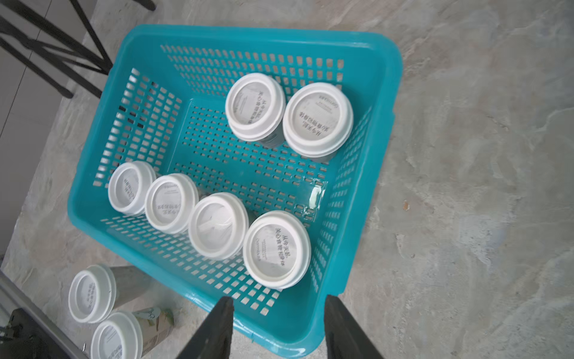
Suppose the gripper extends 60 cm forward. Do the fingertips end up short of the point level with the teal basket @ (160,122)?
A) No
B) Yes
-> A) No
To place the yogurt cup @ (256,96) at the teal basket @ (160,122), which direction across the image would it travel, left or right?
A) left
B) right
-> A) left
